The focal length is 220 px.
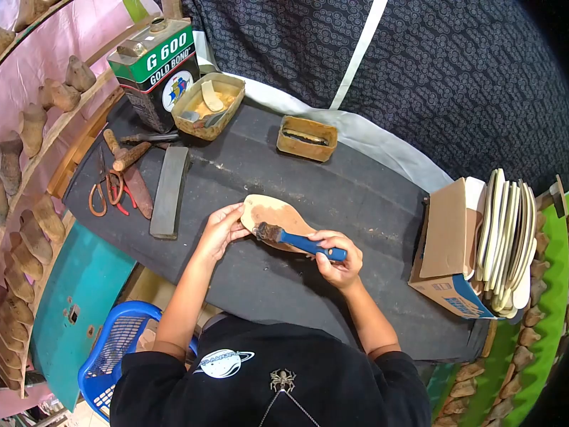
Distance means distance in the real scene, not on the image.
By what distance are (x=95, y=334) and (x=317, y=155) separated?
914 mm

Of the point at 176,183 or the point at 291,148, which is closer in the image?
the point at 176,183

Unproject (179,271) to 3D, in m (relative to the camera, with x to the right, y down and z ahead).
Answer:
(-0.202, 0.114, 0.379)

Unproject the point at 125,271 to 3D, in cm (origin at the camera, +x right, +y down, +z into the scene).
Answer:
(-51.5, 19.4, 56.3)

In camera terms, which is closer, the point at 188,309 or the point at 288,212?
the point at 188,309

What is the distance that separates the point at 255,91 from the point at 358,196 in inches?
18.87

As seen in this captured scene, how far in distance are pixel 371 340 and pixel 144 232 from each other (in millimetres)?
501

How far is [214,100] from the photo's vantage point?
0.49 m

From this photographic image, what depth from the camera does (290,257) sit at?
0.43m

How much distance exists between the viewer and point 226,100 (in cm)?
50.8

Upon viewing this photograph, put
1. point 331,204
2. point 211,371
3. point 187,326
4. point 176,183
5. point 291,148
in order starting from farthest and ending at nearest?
point 331,204, point 291,148, point 176,183, point 187,326, point 211,371

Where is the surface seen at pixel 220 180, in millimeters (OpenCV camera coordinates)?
(-143, -75, 477)

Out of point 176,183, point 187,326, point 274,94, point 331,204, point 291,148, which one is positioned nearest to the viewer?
point 187,326

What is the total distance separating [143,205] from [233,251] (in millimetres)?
216

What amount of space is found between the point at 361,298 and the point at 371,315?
0.146ft

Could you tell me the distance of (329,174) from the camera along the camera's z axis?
0.51m

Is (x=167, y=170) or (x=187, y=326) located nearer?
(x=187, y=326)

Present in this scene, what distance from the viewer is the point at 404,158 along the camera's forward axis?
2.446ft

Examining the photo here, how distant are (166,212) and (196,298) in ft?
0.56

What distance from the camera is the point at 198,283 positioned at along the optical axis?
34.1 cm

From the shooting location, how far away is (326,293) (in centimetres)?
42.1

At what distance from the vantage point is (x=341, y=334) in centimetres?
39.3

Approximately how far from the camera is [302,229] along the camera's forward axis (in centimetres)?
40.5
